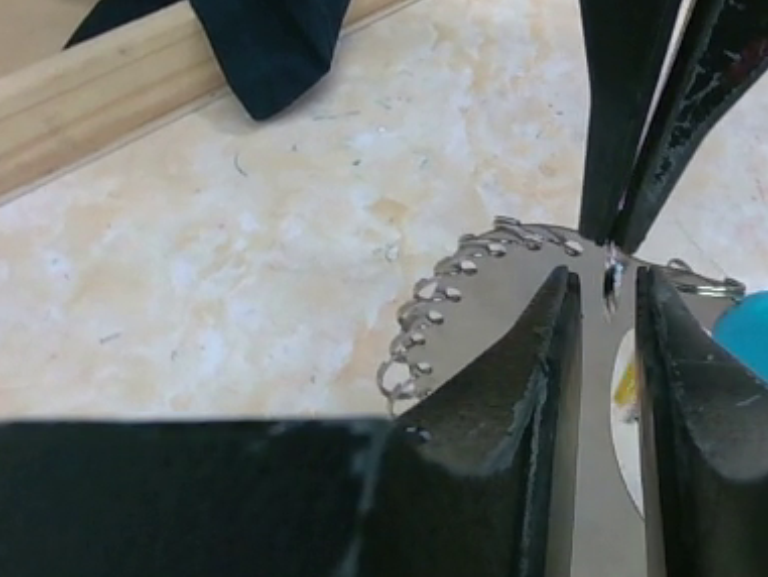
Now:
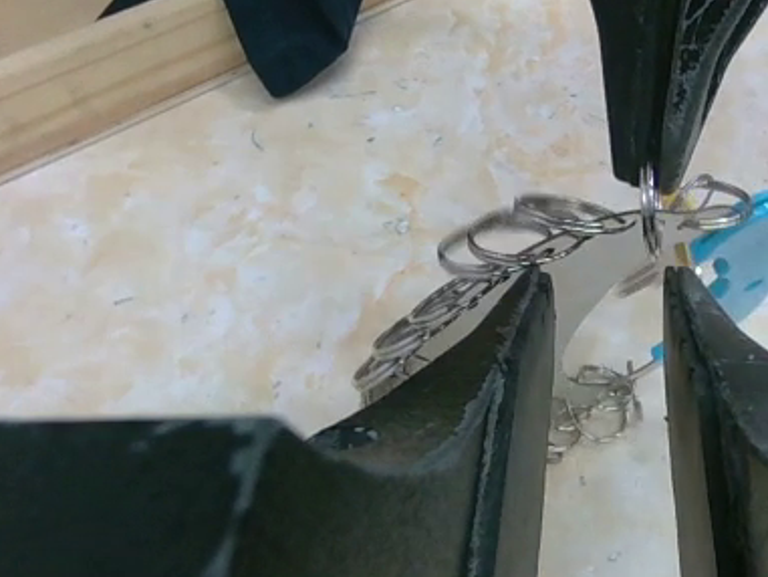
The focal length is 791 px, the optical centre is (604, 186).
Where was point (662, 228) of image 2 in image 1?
moved
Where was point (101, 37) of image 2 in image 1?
[76, 65]
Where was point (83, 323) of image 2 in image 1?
[69, 363]
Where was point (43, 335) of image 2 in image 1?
[28, 377]
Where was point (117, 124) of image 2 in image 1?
[95, 151]
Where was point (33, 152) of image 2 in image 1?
[8, 183]
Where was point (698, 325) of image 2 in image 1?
on the gripper
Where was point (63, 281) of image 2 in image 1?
[46, 319]
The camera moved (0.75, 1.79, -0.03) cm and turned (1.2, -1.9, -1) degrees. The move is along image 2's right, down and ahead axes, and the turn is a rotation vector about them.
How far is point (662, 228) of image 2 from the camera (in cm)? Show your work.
Match in image 1: it moved, so can't triangulate
Depth ≈ 16.1 cm
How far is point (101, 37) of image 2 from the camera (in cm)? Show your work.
Match in image 1: (76, 65)
Lens distortion: too large to triangulate
Depth ≈ 37.1 cm
